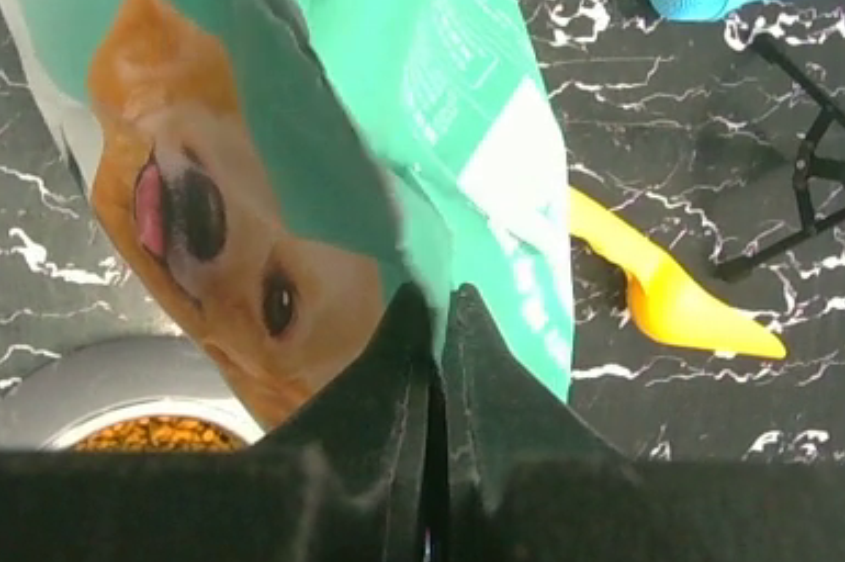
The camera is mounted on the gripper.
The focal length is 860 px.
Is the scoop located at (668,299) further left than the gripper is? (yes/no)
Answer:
No.
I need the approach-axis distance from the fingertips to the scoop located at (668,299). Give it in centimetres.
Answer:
19.9 cm.
